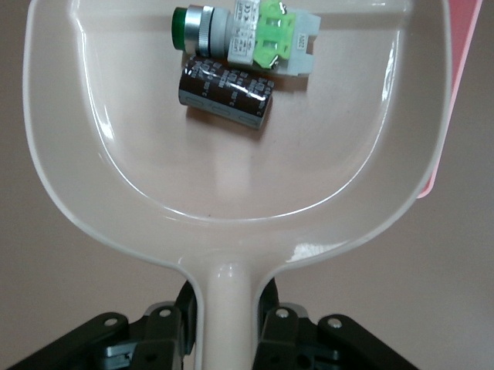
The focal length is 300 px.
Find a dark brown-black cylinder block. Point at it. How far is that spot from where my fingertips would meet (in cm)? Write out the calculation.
Where the fingertips would meet: pixel (230, 301), depth: about 16.4 cm
Dark brown-black cylinder block: pixel (225, 95), depth: about 18.4 cm
Ahead = object depth - fingertip depth = 18.4 - 16.4 = 2.0 cm
Right of the fingertips: about -0.4 cm
Down from the fingertips: about -11.9 cm
Distance = sqrt(ahead^2 + right^2 + down^2) = sqrt(2.0^2 + (-0.4)^2 + (-11.9)^2) = 12.1 cm
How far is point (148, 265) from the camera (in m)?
0.391
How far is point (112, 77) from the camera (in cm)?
19.8
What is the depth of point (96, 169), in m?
0.182
